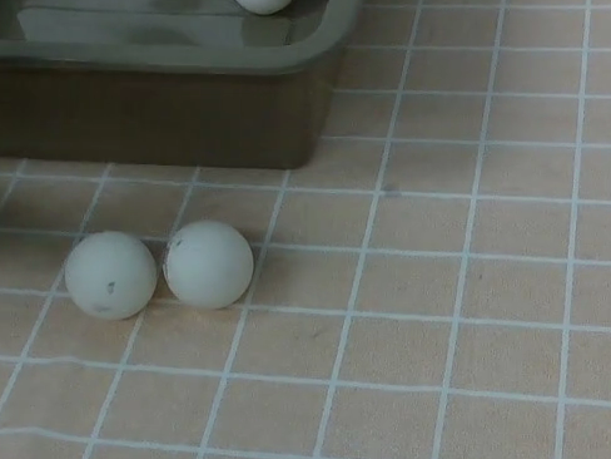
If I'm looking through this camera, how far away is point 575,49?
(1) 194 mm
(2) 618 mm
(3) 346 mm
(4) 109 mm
2

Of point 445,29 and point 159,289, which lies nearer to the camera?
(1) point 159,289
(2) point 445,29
1

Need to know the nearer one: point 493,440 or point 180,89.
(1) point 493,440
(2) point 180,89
1

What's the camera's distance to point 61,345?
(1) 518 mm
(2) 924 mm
1

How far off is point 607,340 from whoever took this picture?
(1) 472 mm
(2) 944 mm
1

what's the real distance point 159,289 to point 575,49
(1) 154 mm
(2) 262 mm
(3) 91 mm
2

